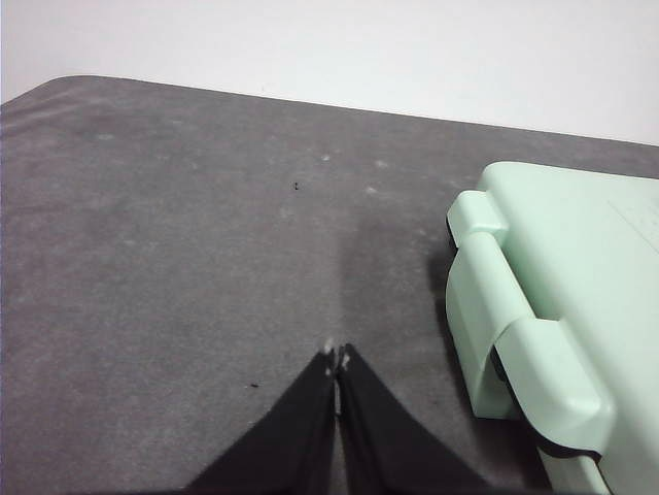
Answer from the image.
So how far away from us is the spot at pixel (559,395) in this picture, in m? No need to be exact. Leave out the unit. 0.18
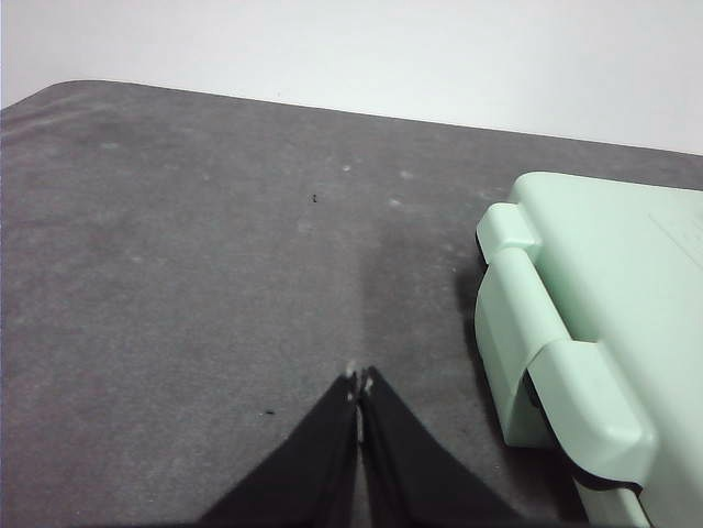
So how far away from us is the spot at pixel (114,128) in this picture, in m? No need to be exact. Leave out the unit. 0.53
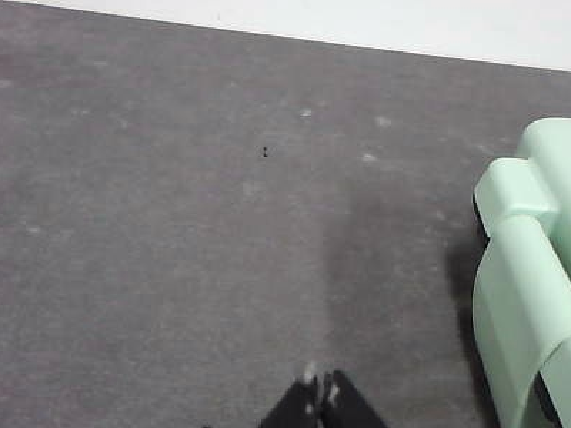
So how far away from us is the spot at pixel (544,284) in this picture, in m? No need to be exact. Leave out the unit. 0.23
